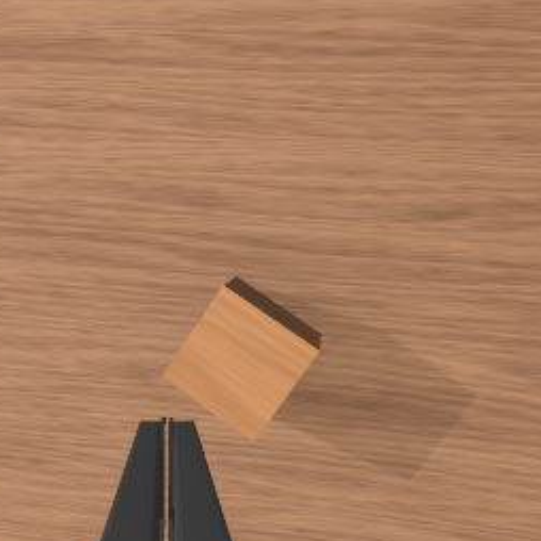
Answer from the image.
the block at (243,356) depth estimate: 0.26 m.
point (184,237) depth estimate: 0.30 m.
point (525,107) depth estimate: 0.29 m.
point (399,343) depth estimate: 0.30 m.
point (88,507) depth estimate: 0.31 m.
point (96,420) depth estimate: 0.31 m.
